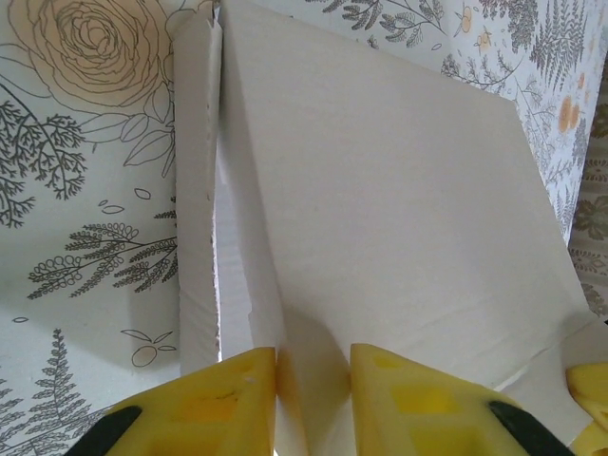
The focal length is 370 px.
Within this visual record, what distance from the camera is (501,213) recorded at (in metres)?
0.177

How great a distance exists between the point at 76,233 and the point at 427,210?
0.118m

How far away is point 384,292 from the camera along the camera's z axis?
0.113 meters

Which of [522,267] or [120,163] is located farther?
[522,267]

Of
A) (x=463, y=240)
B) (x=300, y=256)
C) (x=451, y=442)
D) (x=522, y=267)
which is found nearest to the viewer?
(x=451, y=442)

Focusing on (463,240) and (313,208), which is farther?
(463,240)

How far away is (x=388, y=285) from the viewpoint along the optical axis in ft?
0.377

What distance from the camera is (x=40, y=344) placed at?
0.109m

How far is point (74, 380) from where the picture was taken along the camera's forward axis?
11.7 cm

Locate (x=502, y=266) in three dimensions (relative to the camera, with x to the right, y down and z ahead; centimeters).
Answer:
(8.6, 1.7, 16.3)

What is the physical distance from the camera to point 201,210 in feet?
0.350

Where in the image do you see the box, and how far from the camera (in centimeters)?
(380, 190), 12.4 centimeters

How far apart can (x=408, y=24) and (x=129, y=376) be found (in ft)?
0.686

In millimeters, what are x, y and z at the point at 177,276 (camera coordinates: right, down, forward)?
(-47, 18, 134)

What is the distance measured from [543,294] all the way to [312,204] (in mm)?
141

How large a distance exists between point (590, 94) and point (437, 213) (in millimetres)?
476

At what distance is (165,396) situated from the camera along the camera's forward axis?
6.8 centimetres

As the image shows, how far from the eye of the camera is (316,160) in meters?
0.108
